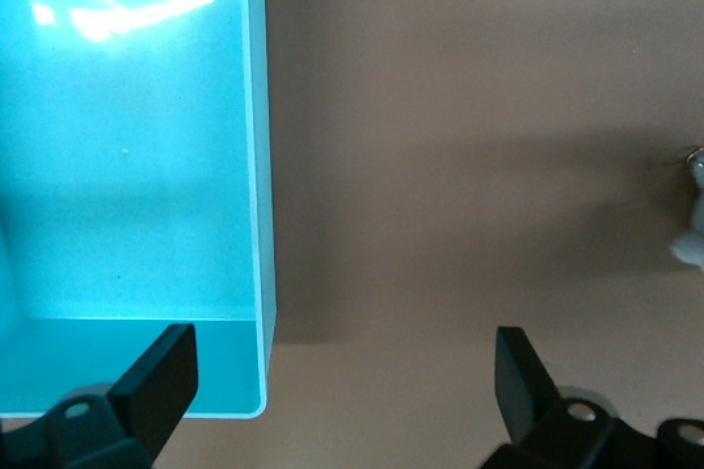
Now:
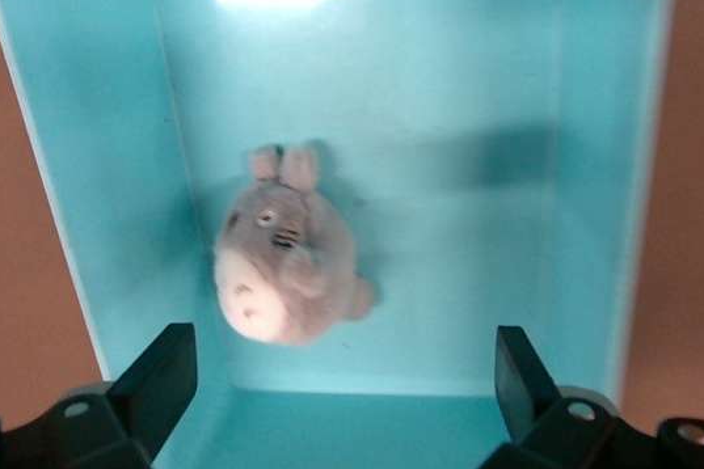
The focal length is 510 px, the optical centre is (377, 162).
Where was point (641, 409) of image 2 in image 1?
[357, 334]
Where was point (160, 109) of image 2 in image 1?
out of view
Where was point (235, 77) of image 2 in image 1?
[22, 49]
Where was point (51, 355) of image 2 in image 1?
out of view
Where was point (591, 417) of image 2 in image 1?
on the gripper
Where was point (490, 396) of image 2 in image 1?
[240, 323]
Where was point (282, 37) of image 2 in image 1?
[60, 20]
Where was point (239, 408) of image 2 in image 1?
[22, 332]
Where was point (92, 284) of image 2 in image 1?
out of view
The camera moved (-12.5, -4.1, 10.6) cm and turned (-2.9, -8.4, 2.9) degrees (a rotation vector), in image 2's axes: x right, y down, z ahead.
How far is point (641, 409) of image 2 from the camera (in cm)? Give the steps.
Match in image 1: (357, 334)
Lens distortion: small
With the camera's turn undone = (357, 334) rotated by (2.9, 8.4, -2.9) degrees = (440, 306)
Shift in x = 440 - 641 = -201 px
Pixels from centre = 440 - 377 = 63 px
Depth = (focal length * move right - pixels from centre * move ahead) / shift = (510 * (-12.5) - 63 * 10.6) / (-201) = (-6375 - 667.8) / (-201) = -7042.8 / (-201) = 35.0 cm
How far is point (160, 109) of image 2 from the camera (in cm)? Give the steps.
Match in image 1: out of view, so can't triangulate
Estimated depth ~ 28.5 cm
